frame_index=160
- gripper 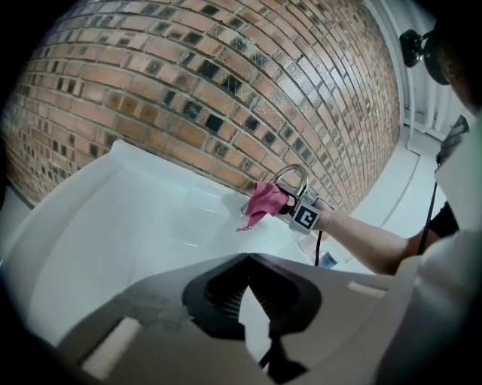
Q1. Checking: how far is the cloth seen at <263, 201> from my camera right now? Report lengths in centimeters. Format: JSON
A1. {"result_cm": 31.4}

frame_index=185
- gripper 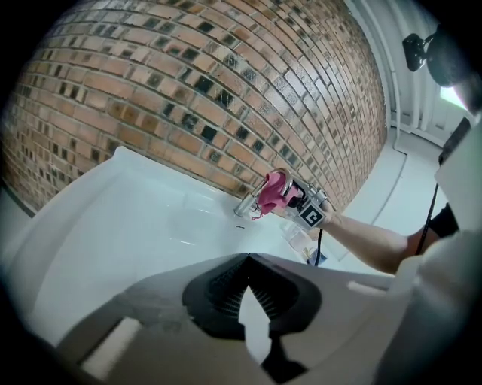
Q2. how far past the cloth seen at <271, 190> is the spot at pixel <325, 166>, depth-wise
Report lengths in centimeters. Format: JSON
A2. {"result_cm": 27.6}

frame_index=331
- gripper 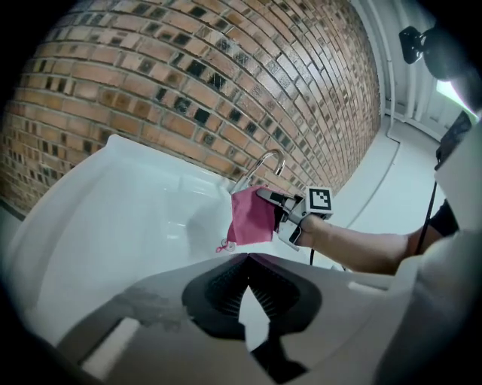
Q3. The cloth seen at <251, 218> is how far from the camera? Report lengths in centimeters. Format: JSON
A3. {"result_cm": 32.2}

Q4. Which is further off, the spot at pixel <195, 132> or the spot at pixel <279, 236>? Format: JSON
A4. {"result": "spot at pixel <195, 132>"}

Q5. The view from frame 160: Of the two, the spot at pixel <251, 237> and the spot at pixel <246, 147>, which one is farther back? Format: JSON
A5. {"result": "spot at pixel <251, 237>"}

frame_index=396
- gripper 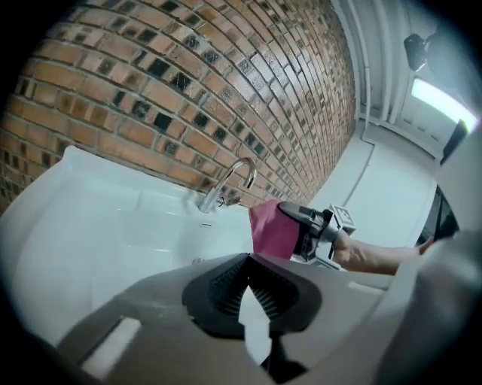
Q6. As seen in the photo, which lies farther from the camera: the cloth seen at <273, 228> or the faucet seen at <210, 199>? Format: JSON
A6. {"result": "faucet"}

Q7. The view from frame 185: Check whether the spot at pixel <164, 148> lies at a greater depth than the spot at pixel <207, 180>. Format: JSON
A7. {"result": false}

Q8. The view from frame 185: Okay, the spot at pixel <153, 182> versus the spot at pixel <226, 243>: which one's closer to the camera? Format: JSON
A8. {"result": "spot at pixel <153, 182>"}

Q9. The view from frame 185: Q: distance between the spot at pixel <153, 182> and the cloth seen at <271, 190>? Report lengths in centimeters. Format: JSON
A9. {"result_cm": 37.7}

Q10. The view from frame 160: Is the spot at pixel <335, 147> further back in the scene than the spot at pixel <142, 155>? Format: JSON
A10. {"result": true}

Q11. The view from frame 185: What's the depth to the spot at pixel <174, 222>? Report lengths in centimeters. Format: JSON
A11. {"result_cm": 30.9}

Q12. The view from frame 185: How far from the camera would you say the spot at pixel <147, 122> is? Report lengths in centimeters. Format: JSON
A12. {"result_cm": 25.5}

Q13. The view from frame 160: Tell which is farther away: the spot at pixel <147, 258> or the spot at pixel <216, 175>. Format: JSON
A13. {"result": "spot at pixel <216, 175>"}

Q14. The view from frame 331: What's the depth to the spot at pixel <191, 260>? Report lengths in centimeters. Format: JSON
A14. {"result_cm": 31.3}

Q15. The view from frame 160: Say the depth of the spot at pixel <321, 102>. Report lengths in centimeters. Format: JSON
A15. {"result_cm": 31.6}

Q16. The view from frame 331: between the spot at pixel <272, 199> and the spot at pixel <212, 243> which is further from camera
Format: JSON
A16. {"result": "spot at pixel <212, 243>"}

